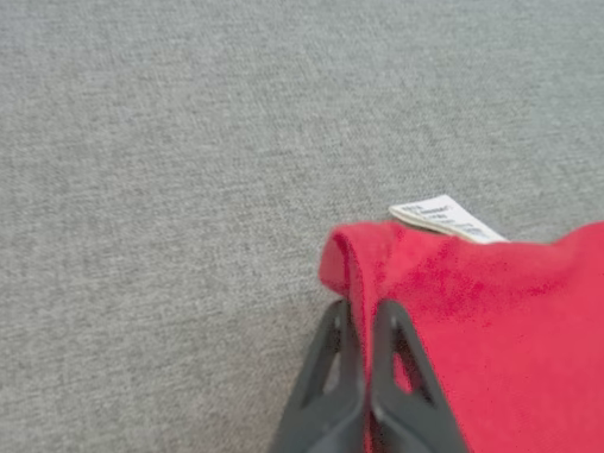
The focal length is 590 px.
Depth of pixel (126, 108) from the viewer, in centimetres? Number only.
17.2
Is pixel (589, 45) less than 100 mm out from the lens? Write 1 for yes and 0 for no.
0
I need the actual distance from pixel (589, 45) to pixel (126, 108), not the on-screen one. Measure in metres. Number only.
0.171
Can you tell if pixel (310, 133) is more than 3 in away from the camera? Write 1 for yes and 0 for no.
1
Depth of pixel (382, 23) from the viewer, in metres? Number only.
0.210
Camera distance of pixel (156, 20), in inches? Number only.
7.7
